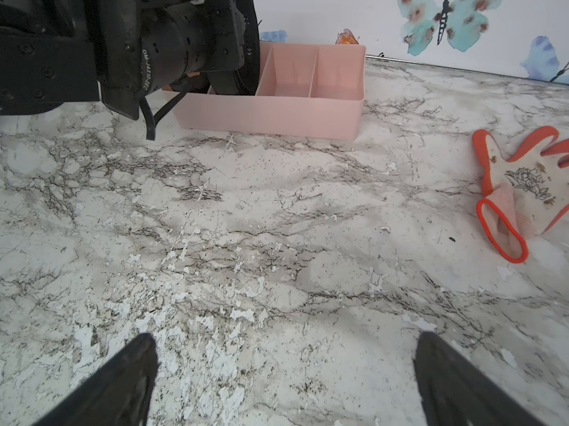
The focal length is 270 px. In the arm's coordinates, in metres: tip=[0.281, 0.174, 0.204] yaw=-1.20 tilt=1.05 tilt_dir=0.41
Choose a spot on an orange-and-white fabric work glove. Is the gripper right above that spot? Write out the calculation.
Orange-and-white fabric work glove: pixel (533, 185)
Where the gripper would land: (294, 373)
Error right in the picture ≈ 0.287 m
Error up in the picture ≈ 0.178 m
Picture right, in the arm's axes = (cos(yaw), sin(yaw)) = (cos(-1.20), sin(-1.20)) = (0.362, -0.932)
Picture up, in the arm's axes = (-sin(yaw), cos(yaw)) = (0.932, 0.362)
Move = error right × picture right + error up × picture up = 0.287 × (0.362, -0.932) + 0.178 × (0.932, 0.362) = (0.270, -0.203) m
Goal = tip + move = (0.281, 0.174) + (0.270, -0.203) = (0.551, -0.029) m
Length of the move = √(0.270² + (-0.203)²) = 0.338 m
Lined up (within 0.02 m)? 0.338 ≥ 0.02, so no
